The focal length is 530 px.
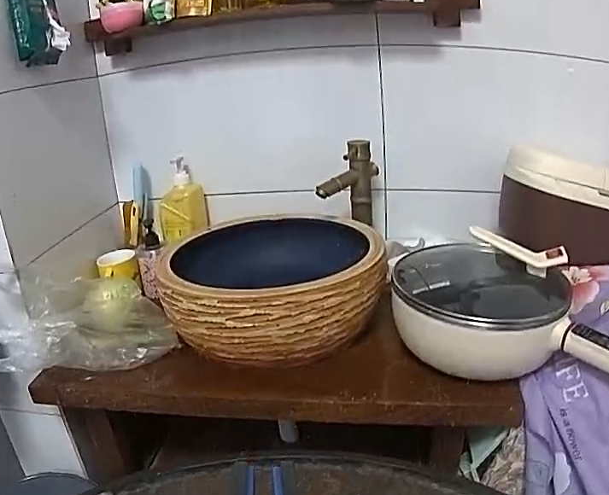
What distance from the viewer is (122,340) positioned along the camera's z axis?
813 mm

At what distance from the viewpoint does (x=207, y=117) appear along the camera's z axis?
3.548 feet

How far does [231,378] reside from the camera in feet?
2.567

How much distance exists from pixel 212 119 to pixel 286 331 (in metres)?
0.548

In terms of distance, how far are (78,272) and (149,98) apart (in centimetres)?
40.5

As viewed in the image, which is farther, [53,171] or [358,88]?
[358,88]

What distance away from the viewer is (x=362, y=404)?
711 mm

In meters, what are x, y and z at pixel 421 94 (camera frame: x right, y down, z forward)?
(0.236, -0.314, 1.016)

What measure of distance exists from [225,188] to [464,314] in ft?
2.055

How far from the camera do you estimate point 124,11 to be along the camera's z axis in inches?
36.20

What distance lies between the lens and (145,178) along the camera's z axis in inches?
44.28

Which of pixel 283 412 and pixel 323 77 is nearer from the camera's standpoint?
pixel 283 412

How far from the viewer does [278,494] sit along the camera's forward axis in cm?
10.7

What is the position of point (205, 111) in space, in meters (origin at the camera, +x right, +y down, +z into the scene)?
(-0.203, -0.294, 1.078)

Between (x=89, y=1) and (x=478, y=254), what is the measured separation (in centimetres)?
95.0

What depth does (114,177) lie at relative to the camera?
3.763ft

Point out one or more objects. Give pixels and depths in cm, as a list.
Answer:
- wooden stand (260,388): 75.2 cm

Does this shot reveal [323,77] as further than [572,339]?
Yes
